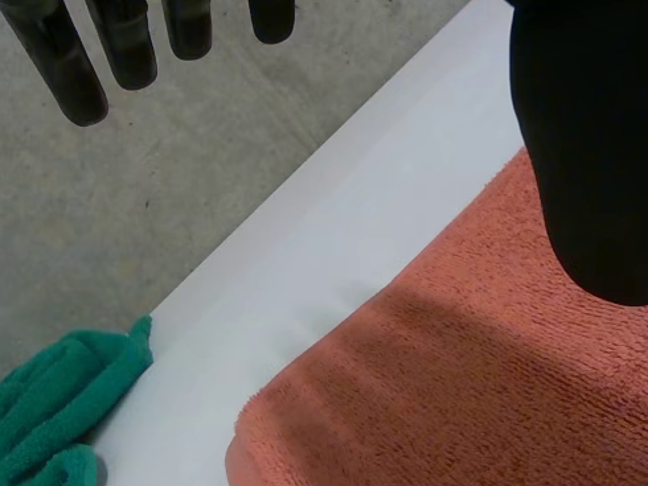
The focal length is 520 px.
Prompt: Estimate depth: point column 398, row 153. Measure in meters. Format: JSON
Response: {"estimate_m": 0.461}

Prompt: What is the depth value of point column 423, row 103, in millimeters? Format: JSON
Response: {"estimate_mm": 524}

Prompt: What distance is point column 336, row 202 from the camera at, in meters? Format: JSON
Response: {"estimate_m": 0.476}

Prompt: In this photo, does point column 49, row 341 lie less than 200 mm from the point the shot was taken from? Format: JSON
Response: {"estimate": false}

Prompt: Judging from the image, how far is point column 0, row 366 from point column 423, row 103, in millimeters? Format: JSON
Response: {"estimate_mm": 562}

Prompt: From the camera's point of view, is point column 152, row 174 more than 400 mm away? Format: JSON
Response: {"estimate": true}

